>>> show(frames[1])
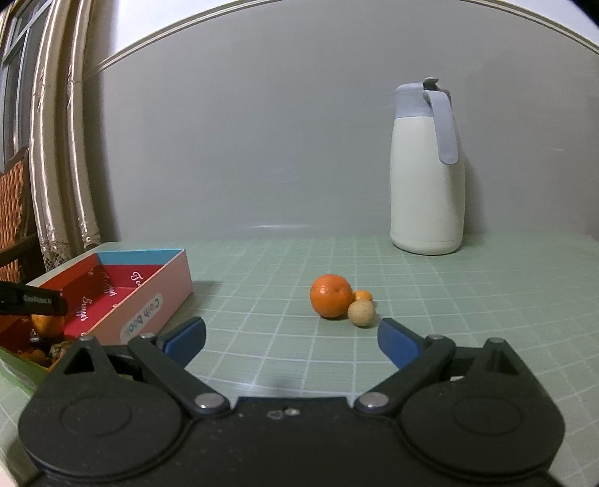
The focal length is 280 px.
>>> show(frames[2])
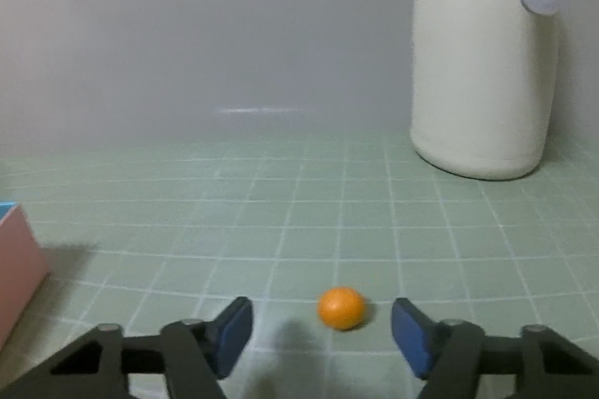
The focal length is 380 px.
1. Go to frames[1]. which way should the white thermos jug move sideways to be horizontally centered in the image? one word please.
left
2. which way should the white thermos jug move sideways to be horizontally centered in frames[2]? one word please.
left
